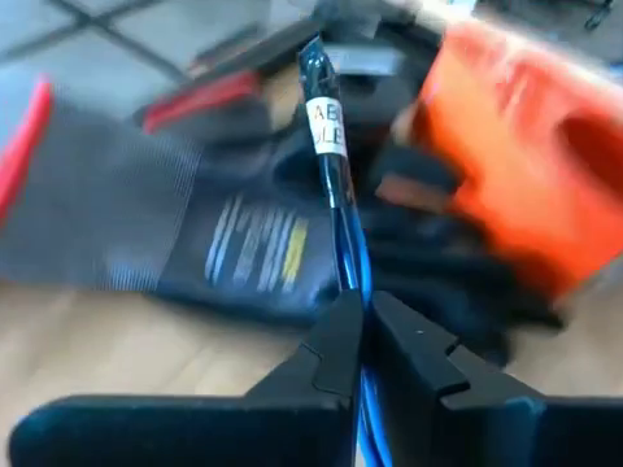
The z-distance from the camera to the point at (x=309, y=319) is 17.5 cm.
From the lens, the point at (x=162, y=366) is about 17.0 cm away.
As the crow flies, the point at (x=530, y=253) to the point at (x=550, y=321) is 3.3 cm.
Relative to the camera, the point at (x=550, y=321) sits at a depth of 19.7 cm.
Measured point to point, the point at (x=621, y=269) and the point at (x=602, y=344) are 3.9 cm apart.
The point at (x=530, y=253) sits 20.2 cm from the camera.
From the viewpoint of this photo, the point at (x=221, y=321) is 18.5 cm away.
